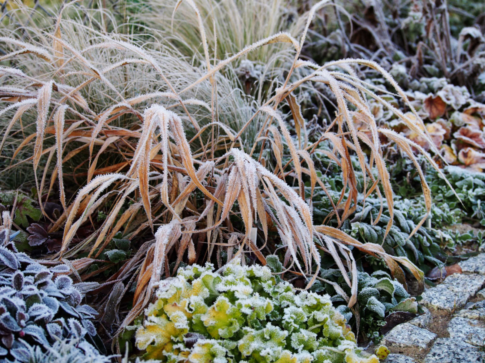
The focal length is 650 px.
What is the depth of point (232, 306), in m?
0.923
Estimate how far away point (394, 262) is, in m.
1.157
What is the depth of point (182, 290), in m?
0.952
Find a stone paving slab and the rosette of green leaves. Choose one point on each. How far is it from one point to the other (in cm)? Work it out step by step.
Stone paving slab: at (408, 337), depth ≈ 106.3 cm
Rosette of green leaves: at (368, 299), depth ≈ 109.0 cm
Gap in the image plane ≈ 8.4 cm
Depth gap = 109.0 − 106.3 = 2.7 cm
Straight-line distance = √(gap in the image plane² + depth gap²) = √(8.4² + 2.7²) = 8.8 cm
